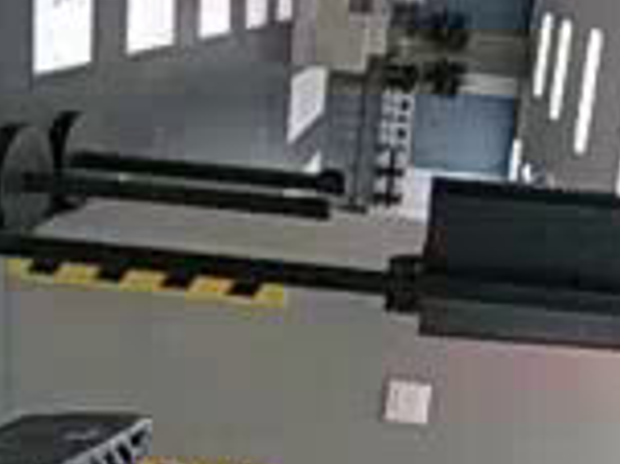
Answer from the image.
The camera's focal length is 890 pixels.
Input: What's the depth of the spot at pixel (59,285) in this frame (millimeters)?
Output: 2589
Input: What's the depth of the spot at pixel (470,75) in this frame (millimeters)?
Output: 10646
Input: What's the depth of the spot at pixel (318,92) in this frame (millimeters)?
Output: 7846
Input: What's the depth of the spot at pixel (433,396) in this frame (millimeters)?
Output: 2503
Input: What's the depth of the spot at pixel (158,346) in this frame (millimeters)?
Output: 2590
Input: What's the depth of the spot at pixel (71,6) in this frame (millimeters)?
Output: 2759
